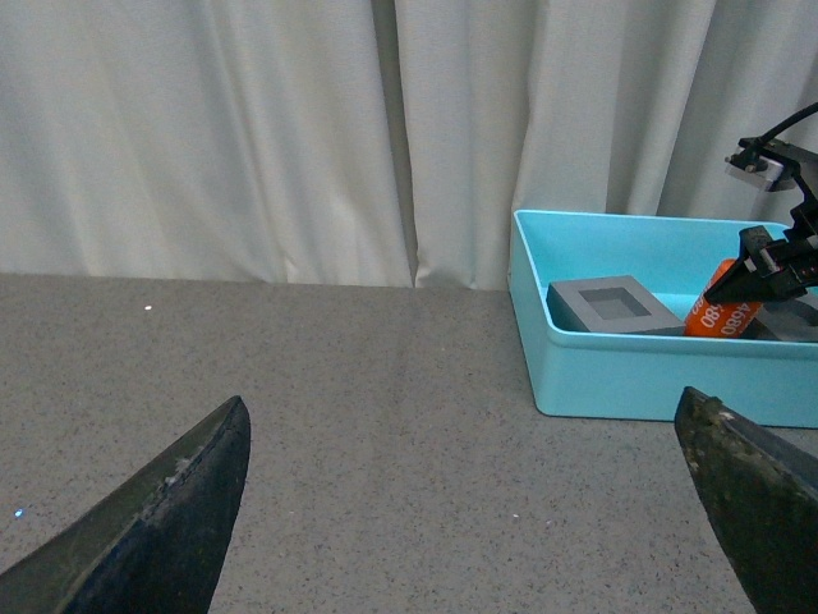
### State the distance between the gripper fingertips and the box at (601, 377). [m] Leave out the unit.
0.363

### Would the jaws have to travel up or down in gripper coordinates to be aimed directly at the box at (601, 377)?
down

